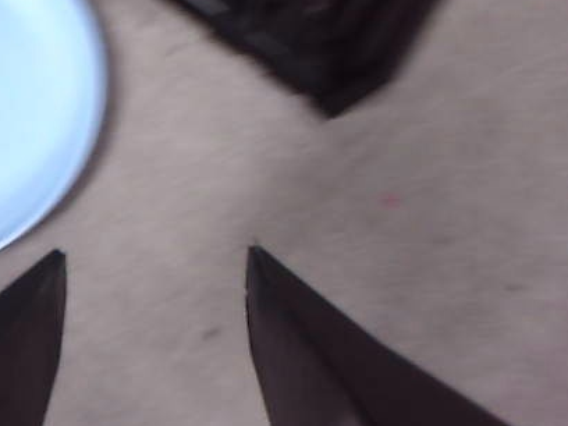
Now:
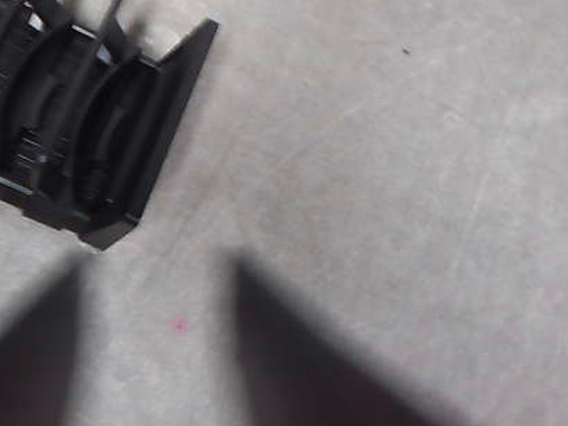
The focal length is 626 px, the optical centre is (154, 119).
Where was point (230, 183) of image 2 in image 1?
[454, 84]
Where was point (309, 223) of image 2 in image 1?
[527, 137]
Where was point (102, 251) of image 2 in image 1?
[332, 118]
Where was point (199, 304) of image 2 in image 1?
[410, 186]
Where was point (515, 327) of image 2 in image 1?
out of view
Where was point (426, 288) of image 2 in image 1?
out of view
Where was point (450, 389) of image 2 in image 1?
out of view
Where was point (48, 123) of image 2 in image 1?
out of view
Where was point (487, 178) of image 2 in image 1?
out of view
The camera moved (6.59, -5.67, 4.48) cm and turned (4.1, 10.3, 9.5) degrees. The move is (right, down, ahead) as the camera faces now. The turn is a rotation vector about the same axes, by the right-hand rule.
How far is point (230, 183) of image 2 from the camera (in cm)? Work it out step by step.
Same point in image 1: (454, 84)
Lens distortion: small
Without the rotation = (454, 84) rotated by (-4.1, -10.3, -9.5) degrees = (319, 93)
Parallax in y = 93 − 183 = -90 px
Pixels from centre = 93 − 119 = -26 px
Depth = (focal length × move down − pixels from centre × move ahead) / parallax = (626 × (-5.67) − (-26) × 4.48) / (-90) = (-3549.42 − (-116.48)) / (-90) = -3432.94 / (-90) = 38.1 cm
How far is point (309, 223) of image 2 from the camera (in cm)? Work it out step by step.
Same point in image 1: (527, 137)
Lens distortion: small
Without the rotation = (527, 137) rotated by (-4.1, -10.3, -9.5) degrees = (390, 130)
Parallax in y = 130 − 223 = -93 px
Pixels from centre = 130 − 119 = 11 px
Depth = (focal length × move down − pixels from centre × move ahead) / parallax = (626 × (-5.67) − 11 × 4.48) / (-93) = (-3549.42 − 49.28) / (-93) = -3598.7 / (-93) = 38.7 cm
